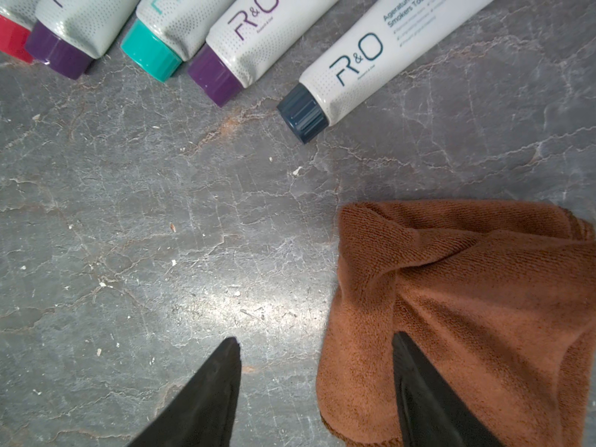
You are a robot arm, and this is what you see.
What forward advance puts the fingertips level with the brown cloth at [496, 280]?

4.7 centimeters.

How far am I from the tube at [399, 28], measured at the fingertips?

15.6 centimeters.

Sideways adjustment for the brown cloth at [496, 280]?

10.0 centimeters right.

